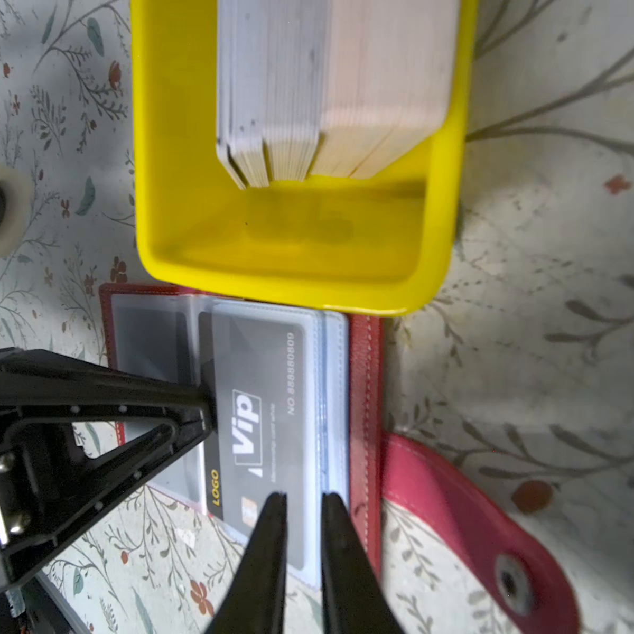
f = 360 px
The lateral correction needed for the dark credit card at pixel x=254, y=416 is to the left.
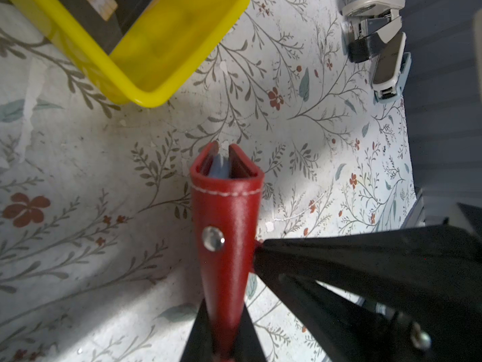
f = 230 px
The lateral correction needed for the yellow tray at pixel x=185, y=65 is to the left.
